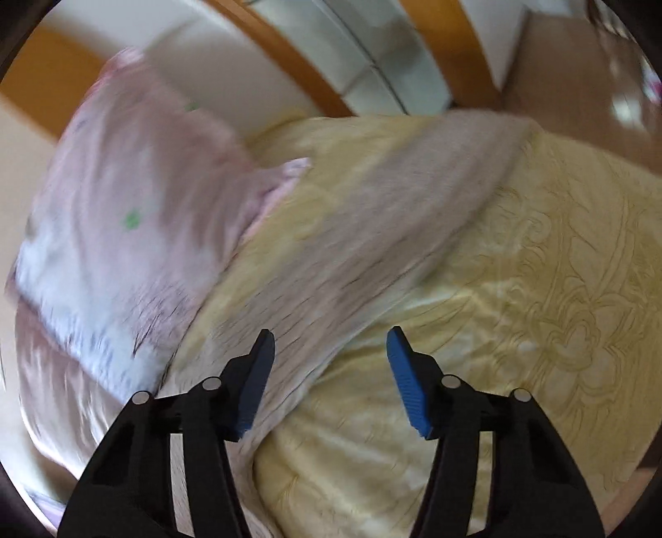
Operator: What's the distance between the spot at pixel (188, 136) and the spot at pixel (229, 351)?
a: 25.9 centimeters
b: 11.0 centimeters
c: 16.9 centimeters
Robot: a
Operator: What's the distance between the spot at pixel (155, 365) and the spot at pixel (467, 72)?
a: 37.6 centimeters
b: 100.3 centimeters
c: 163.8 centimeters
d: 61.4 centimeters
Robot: c
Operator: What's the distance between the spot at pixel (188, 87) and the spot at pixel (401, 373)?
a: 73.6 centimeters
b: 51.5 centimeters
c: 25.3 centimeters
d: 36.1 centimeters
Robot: b
